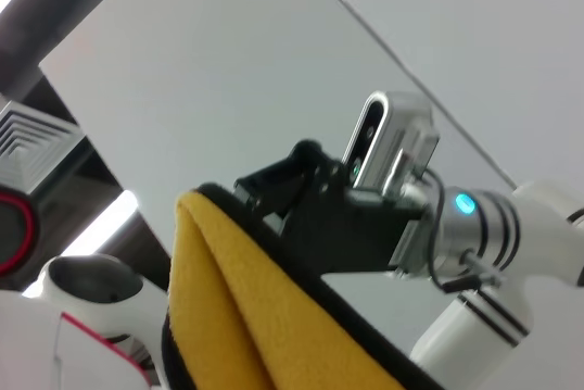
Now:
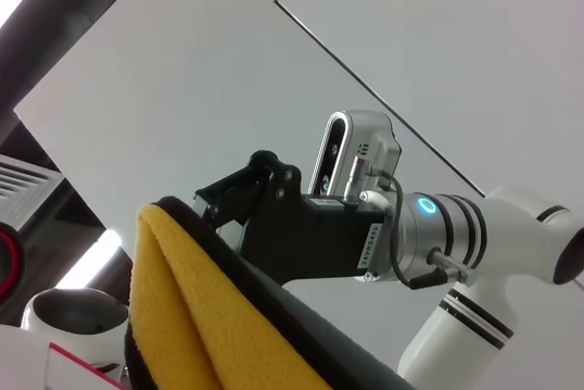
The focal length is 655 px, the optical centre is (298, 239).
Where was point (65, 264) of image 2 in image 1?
[84, 220]
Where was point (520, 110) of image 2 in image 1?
[556, 97]
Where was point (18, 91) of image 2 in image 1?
[46, 44]
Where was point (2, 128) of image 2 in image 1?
[27, 80]
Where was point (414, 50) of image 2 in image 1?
[450, 28]
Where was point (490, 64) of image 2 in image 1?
[528, 47]
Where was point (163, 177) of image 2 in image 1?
[185, 143]
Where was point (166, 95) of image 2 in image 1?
[193, 59]
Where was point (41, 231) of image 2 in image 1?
[61, 186]
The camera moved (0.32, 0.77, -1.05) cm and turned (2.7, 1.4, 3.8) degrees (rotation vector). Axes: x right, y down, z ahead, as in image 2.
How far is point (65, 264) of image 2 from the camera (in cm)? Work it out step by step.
Same point in image 1: (84, 220)
Lens distortion: small
Without the rotation = (84, 220) rotated by (-2.7, -1.4, -3.8) degrees = (66, 266)
Shift in y = 266 − 264 = 2 px, too small to triangulate
Depth ≈ 394.8 cm
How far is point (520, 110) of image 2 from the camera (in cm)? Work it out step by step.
Same point in image 1: (556, 97)
Lens distortion: small
Without the rotation = (556, 97) rotated by (-2.7, -1.4, -3.8) degrees = (527, 114)
Shift in x = 527 − 520 = 7 px, too small to triangulate
Depth ≈ 77.5 cm
